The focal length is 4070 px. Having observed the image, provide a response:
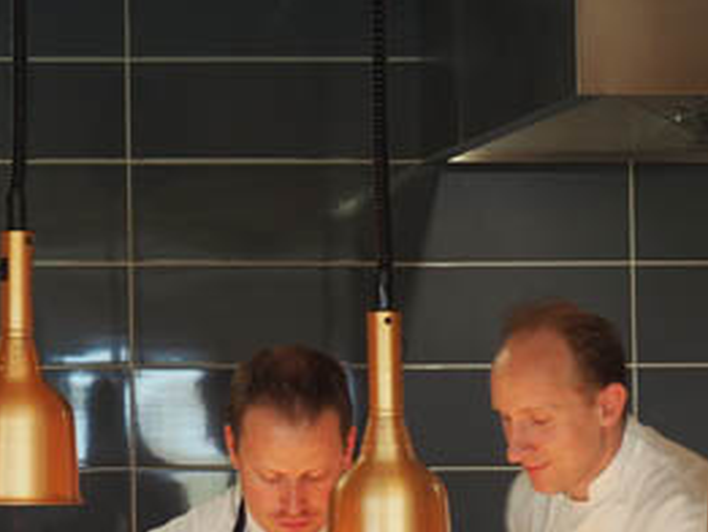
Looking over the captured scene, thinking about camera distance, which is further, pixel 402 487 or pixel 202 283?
pixel 202 283

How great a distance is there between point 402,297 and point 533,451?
1.33m

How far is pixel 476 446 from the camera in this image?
33.3 ft

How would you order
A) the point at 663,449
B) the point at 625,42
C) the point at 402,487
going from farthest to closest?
1. the point at 663,449
2. the point at 625,42
3. the point at 402,487

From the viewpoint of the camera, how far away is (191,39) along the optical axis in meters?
10.2

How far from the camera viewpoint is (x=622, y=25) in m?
6.90

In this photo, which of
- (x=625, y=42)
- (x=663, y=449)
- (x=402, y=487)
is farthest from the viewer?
(x=663, y=449)

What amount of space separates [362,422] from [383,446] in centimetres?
497

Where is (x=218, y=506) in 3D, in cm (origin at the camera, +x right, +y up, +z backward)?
(-31, -54, -921)

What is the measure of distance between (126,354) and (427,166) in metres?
0.89

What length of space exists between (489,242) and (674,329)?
52 cm

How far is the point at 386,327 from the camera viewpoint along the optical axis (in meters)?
5.45

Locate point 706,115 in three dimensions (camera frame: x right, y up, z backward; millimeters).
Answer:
(753, 322, -8685)

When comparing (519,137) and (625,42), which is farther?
(519,137)

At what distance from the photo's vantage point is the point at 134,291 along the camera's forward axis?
1019 cm

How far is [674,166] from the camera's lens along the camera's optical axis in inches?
403

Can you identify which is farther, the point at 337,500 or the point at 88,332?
the point at 88,332

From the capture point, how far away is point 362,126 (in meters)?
10.2

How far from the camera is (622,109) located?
832cm

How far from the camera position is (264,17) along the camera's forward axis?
10199 millimetres

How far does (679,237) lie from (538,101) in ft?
8.04

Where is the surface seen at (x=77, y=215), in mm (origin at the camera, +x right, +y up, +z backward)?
(-691, 125, -10166)

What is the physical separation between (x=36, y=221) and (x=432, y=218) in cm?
99
